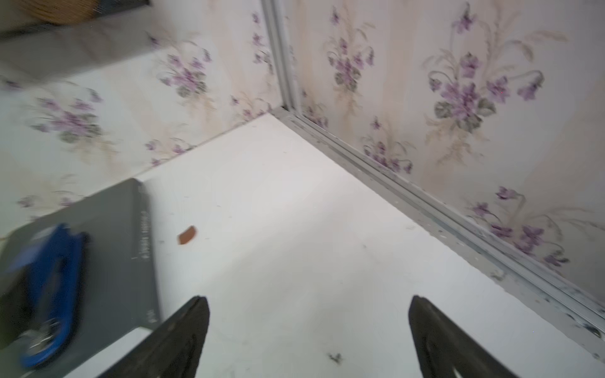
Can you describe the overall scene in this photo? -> A plain white surface is enclosed by pale walls with a purple floral pattern and metal-coloured edging. A dark grey, flat object with something blue on it sits at the left, and a small reddish-brown piece lies on the surface. Two dark gripper fingers reach in from the bottom edge.
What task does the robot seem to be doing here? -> The task isn't clear from this photo, as the open gripper is simply over a mostly empty white surface.
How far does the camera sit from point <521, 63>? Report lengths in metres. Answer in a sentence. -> The estimated depth of point <521, 63> from the camera is 0.199 meters.
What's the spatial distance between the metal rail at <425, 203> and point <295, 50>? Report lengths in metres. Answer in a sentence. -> The 3D distance between the metal rail at <425, 203> and point <295, 50> comes to 0.412 meters.
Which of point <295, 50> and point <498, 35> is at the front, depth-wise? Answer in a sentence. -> Of point <295, 50> and point <498, 35>, the one in front from the camera's view is point <498, 35>.
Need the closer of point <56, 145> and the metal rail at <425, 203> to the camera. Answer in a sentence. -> Checking point <56, 145> against the metal rail at <425, 203>, the one with less depth is the metal rail at <425, 203>.
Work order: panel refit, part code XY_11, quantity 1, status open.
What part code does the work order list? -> The work order lists part code XY_11.
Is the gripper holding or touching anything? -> No, the gripper's fingers are apart with nothing visible between them except a small dark speck on the surface beyond.
